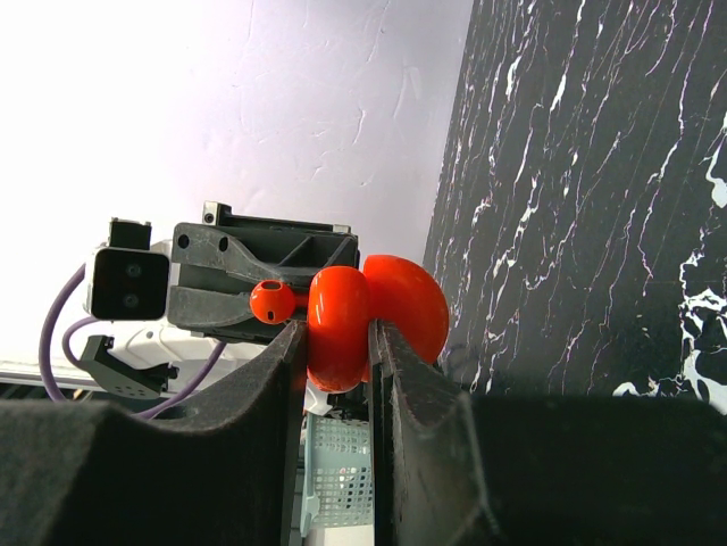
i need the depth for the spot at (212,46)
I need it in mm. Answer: 687
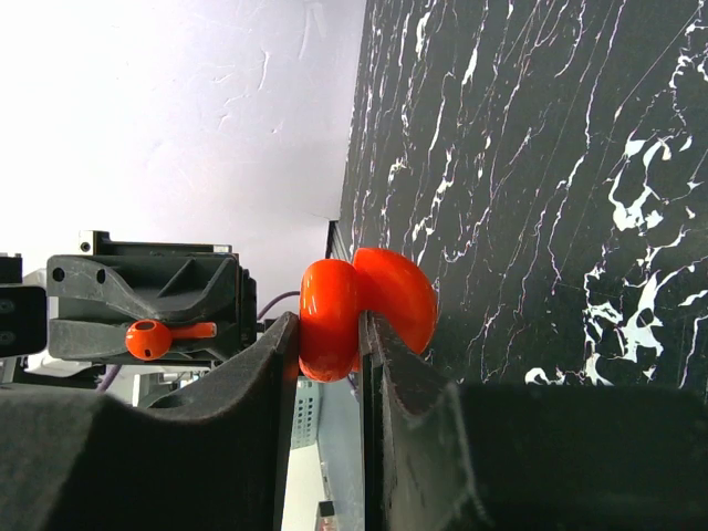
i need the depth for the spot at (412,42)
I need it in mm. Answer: 449
